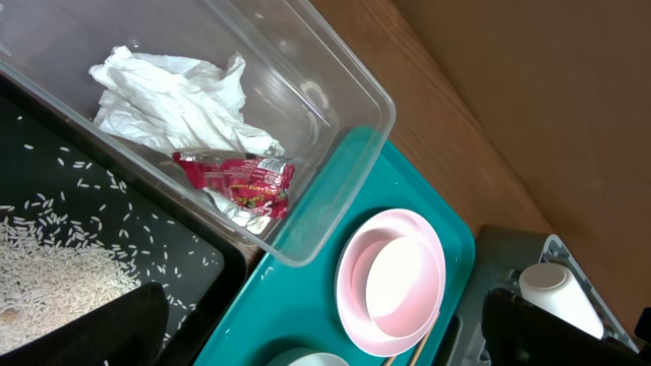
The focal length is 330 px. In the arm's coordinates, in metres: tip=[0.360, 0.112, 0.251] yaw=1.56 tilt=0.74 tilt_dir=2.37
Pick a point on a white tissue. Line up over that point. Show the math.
White tissue: at (173, 98)
Spot straight below the gripper: (182, 230)
Gap right in the picture ≈ -0.016 m
Gap up in the picture ≈ 0.113 m
Picture right, in the arm's axes = (cos(yaw), sin(yaw)) = (cos(1.56), sin(1.56)) = (0.011, 1.000)
Picture up, in the arm's axes = (-sin(yaw), cos(yaw)) = (-1.000, 0.011)
Move = gap right * picture right + gap up * picture up = -0.016 * (0.011, 1.000) + 0.113 * (-1.000, 0.011) = (-0.113, -0.015) m
Goal = tip + move = (0.360, 0.112) + (-0.113, -0.015) = (0.247, 0.097) m
Length of the move = sqrt((-0.113)^2 + (-0.015)^2) = 0.114 m
Already lined up (within 0.02 m)? 0.114 >= 0.02, so no
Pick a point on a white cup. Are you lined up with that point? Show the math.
White cup: at (564, 290)
Spot straight below the gripper: (182, 230)
Gap right in the picture ≈ 0.381 m
Gap up in the picture ≈ -0.071 m
Picture right, in the arm's axes = (cos(yaw), sin(yaw)) = (cos(1.56), sin(1.56)) = (0.011, 1.000)
Picture up, in the arm's axes = (-sin(yaw), cos(yaw)) = (-1.000, 0.011)
Move = gap right * picture right + gap up * picture up = 0.381 * (0.011, 1.000) + (-0.071) * (-1.000, 0.011) = (0.075, 0.380) m
Goal = tip + move = (0.360, 0.112) + (0.075, 0.380) = (0.435, 0.492) m
Length of the move = sqrt(0.075^2 + 0.380^2) = 0.387 m
Lined up (within 0.02 m)? 0.387 >= 0.02, so no
